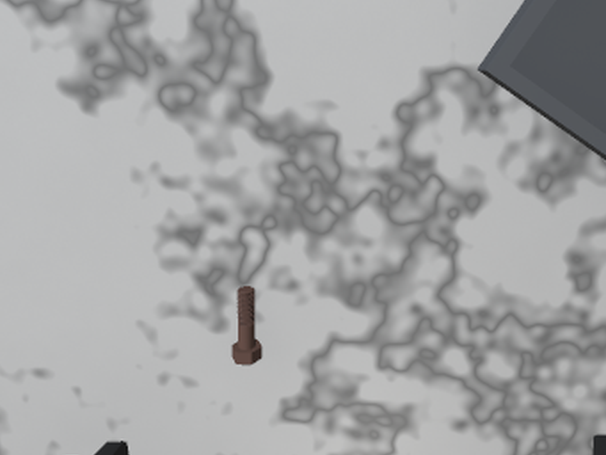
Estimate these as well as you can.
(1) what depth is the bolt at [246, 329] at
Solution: Around 0.165m
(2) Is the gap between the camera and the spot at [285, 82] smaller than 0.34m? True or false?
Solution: True
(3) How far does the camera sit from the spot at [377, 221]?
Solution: Around 0.155m
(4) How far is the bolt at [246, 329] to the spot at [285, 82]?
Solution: Around 0.070m
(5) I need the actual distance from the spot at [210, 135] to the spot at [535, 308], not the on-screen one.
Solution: Around 0.104m
